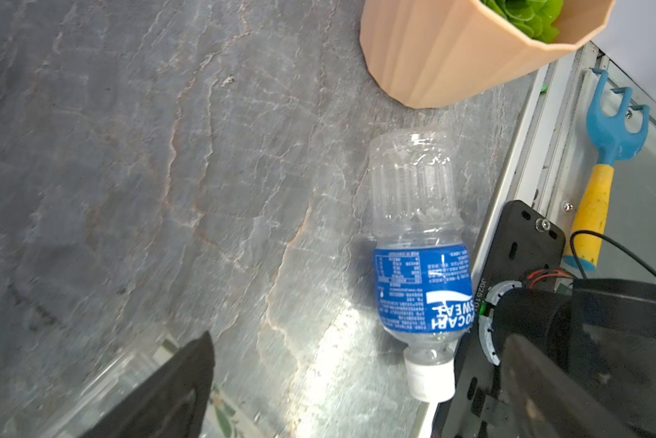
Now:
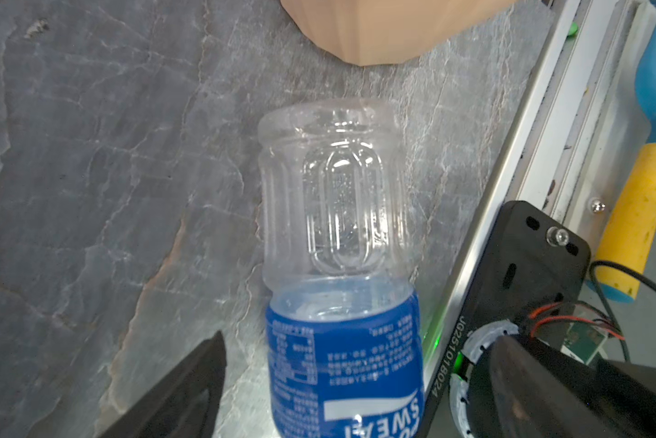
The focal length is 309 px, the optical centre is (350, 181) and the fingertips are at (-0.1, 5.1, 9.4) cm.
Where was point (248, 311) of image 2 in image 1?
[349, 265]
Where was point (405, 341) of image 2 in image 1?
[465, 263]
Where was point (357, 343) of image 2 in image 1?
[443, 259]
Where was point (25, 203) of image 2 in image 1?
[220, 187]
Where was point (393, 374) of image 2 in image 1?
[461, 280]
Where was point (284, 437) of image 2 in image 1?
[396, 322]
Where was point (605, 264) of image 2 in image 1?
[582, 233]
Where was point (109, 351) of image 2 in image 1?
[266, 286]
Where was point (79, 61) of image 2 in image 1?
[251, 101]
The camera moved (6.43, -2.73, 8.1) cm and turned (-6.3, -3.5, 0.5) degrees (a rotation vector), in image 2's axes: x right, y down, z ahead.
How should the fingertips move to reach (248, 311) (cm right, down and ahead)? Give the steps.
In image 1: (349, 265)
Lens distortion: small
Without the rotation = (349, 265) rotated by (6.3, 3.5, -0.5) degrees = (368, 229)
Disparity in x = 368 − 248 = 120 px
Pixels from centre = 368 − 350 = 18 px
Depth = (focal length × move right − pixels from centre × move ahead) / disparity = (309 × 6.43 − 18 × 8.1) / 120 = (1986.87 − 145.8) / 120 = 1841.07 / 120 = 15.3 cm
Right of the camera ≈ -5.0 cm
Down from the camera ≈ 6.0 cm
From the fingertips = (right, down, depth) − fingertips = (-5.0, 6.0, 15.3) − (-0.1, 5.1, 9.4) = (-4.9, 0.9, 5.9) cm
Between the fingers? no
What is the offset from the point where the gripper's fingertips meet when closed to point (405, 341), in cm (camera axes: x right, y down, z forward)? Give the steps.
In image 1: (465, 263)
Lens distortion: small
Without the rotation = (465, 263) rotated by (6.3, 3.5, -0.5) degrees = (485, 228)
Disparity in y = 228 − 341 = -113 px
Pixels from centre = 228 − 181 = 47 px
Depth = (focal length × move down − pixels from centre × move ahead) / disparity = (309 × (-2.73) − 47 × 8.1) / (-113) = (-843.57 − 380.7) / (-113) = -1224.27 / (-113) = 10.8 cm
Right of the camera ≈ 1.9 cm
Down from the camera ≈ 5.2 cm
From the fingertips = (right, down, depth) − fingertips = (1.9, 5.2, 10.8) − (-0.1, 5.1, 9.4) = (2.0, 0.1, 1.4) cm
Between the fingers? maybe
